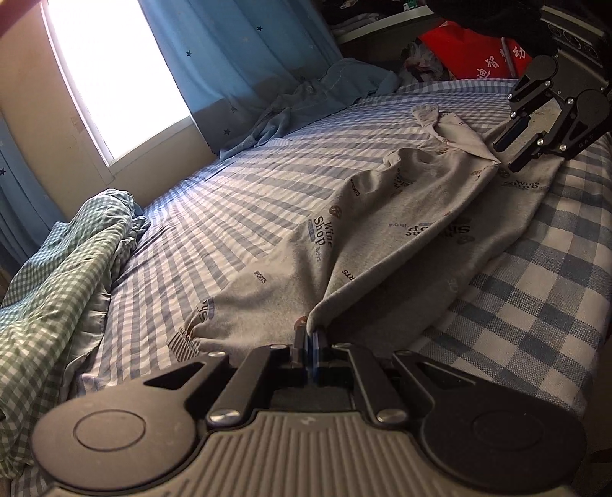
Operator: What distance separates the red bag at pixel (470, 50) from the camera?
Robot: ~60.5 centimeters
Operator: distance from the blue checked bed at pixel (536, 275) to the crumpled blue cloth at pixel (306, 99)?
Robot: ~143.9 centimeters
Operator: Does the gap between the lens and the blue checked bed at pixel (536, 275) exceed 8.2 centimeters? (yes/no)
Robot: Yes
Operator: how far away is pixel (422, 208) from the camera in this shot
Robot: ~24.8 centimeters
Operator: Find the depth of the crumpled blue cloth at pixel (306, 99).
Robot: ~129.7 centimeters
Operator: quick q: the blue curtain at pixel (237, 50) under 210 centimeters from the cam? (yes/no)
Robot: Yes
